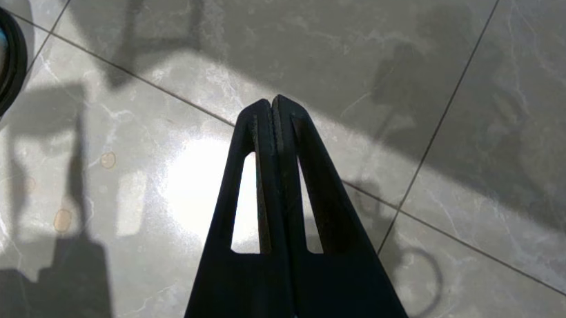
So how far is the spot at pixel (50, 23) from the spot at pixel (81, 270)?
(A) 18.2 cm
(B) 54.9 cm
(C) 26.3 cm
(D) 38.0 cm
(D)
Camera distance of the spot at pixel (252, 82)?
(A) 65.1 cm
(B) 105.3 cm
(A)
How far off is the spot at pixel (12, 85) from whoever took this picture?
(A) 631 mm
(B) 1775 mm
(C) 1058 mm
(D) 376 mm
(A)
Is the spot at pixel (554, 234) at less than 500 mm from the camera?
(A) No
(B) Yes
(A)
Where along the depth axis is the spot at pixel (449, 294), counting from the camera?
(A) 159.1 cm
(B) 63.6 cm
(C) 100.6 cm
(B)
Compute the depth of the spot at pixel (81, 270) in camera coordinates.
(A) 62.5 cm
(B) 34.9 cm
(A)
